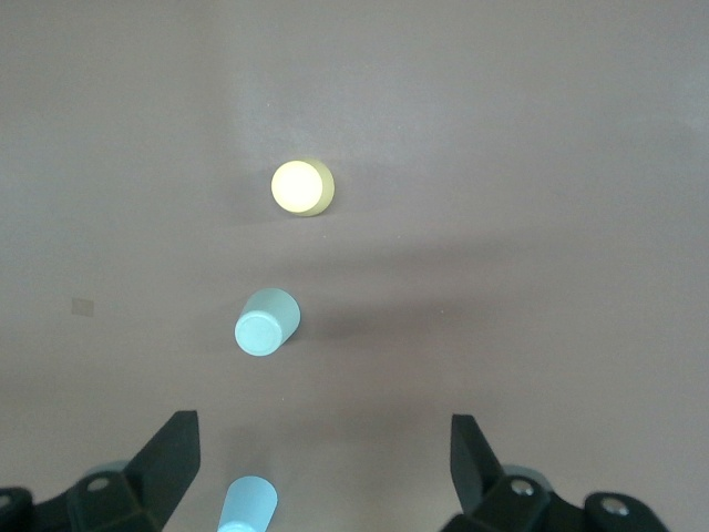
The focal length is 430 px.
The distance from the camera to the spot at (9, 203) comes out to 557 millimetres.
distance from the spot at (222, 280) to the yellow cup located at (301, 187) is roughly 191 millimetres
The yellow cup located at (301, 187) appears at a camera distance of 473 millimetres.
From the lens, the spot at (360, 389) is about 604 millimetres away.
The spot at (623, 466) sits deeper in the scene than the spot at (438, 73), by 96 millimetres.
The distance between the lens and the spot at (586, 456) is 620 millimetres.
